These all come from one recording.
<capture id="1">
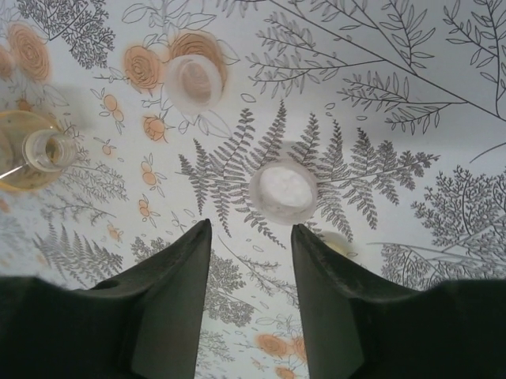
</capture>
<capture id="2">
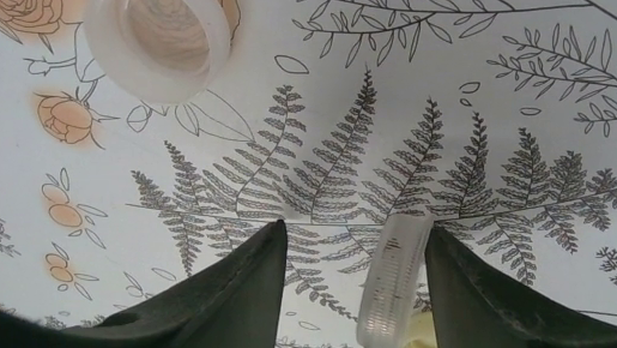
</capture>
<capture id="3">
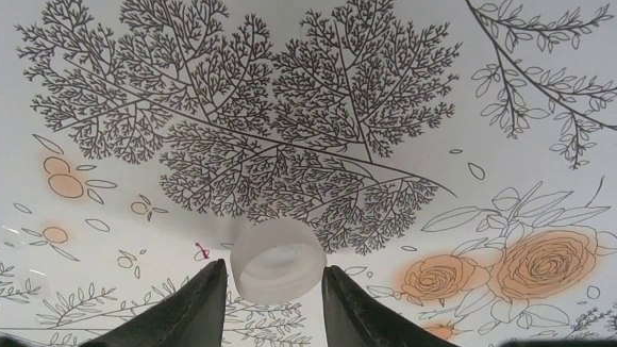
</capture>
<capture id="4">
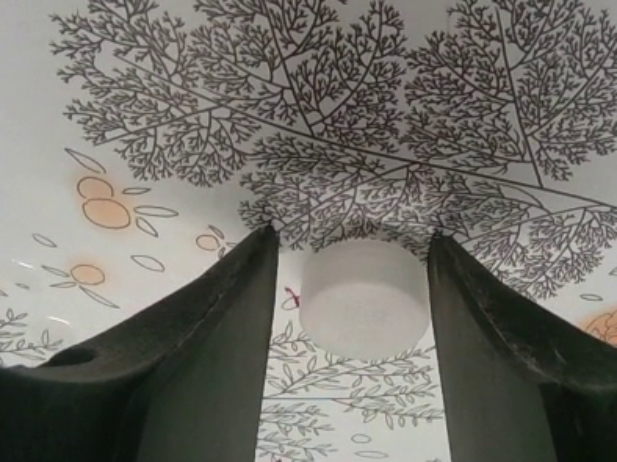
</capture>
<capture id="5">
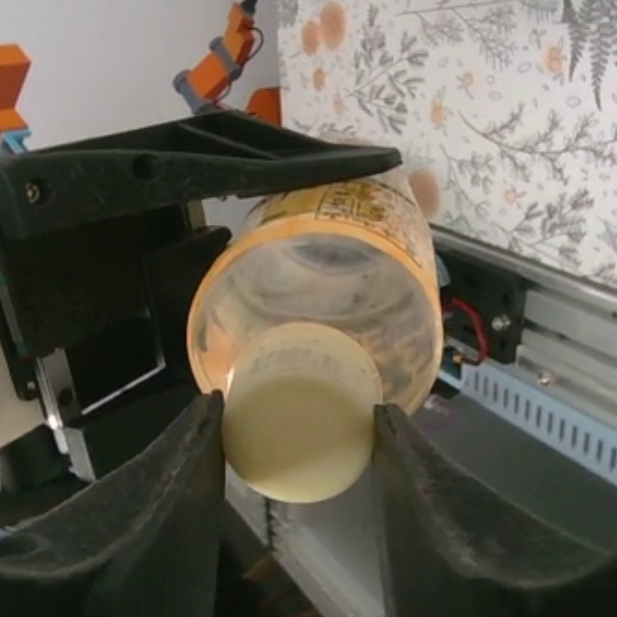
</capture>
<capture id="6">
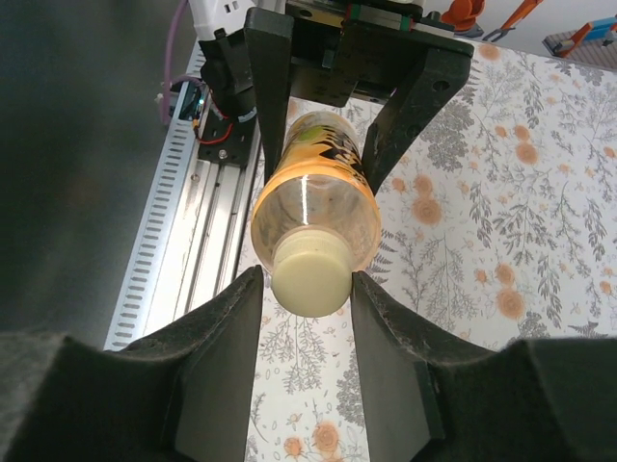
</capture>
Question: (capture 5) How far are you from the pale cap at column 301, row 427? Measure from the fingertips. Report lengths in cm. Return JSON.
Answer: {"estimate_cm": 1.4}

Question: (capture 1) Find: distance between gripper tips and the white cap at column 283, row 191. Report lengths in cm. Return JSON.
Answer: {"estimate_cm": 5.2}

